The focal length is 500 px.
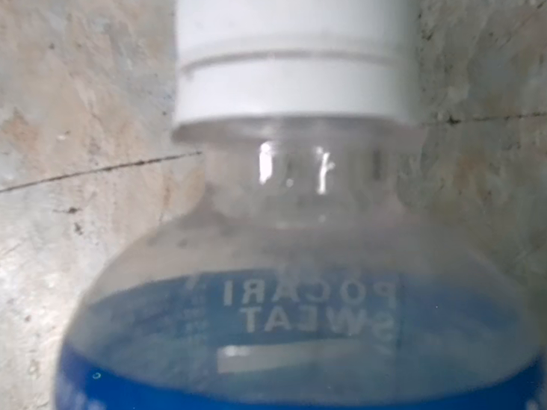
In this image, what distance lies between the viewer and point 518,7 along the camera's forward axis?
116 mm

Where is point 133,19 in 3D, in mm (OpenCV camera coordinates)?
(-31, -39, 120)

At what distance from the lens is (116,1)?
12.0 centimetres

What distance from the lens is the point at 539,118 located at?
0.117 metres

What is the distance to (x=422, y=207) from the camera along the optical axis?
11.8 centimetres

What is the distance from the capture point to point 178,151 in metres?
0.120

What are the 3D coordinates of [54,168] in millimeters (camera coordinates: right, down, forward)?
(-50, -7, 121)

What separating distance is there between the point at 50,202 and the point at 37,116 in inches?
0.73

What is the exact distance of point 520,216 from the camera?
11.7cm

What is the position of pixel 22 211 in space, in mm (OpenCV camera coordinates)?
(-59, 2, 122)

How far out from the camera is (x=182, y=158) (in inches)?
4.73

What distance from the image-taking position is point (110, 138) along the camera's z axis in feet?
0.396

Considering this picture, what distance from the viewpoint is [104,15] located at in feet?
0.395
